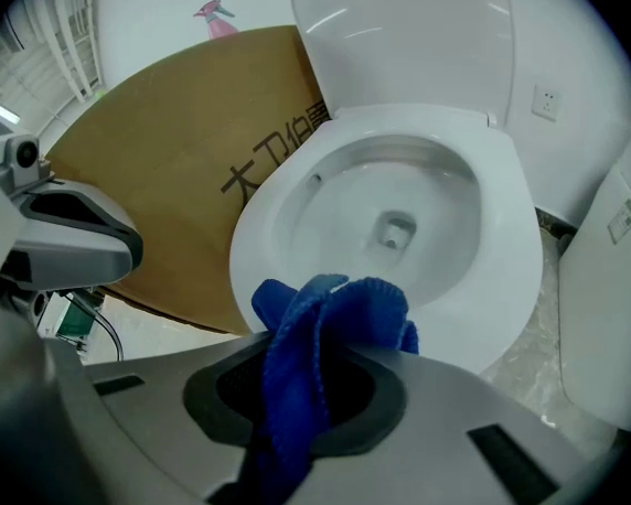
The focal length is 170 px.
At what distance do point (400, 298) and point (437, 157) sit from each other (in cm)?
30.9

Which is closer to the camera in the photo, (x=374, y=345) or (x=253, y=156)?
(x=374, y=345)

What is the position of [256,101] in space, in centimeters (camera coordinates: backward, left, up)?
(-22.0, 9.7, 26.3)

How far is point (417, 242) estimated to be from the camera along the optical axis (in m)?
0.337

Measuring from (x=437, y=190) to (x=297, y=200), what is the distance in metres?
0.278

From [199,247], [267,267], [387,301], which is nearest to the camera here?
[387,301]

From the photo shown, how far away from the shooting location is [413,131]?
0.725 feet

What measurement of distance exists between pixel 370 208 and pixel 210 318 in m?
0.431

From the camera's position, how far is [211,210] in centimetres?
23.1

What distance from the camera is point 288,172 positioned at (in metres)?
0.264

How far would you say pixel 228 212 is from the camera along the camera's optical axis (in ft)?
0.839

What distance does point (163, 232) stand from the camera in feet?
0.594

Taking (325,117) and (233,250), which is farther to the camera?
(325,117)

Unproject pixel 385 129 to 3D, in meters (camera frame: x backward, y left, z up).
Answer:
(-0.245, -0.126, 0.214)

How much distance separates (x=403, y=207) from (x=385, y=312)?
0.361 m

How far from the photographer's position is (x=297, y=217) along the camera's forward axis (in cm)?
29.9

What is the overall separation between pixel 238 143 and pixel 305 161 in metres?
0.116

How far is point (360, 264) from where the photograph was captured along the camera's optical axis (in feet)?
1.146

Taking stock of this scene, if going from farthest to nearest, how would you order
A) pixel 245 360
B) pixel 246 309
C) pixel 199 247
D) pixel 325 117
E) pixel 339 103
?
pixel 325 117 → pixel 339 103 → pixel 199 247 → pixel 246 309 → pixel 245 360

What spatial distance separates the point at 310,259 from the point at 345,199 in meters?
0.176

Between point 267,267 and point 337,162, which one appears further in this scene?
point 337,162

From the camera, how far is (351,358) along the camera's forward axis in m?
0.068

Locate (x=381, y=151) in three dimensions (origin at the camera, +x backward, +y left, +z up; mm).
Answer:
(-302, -137, 205)
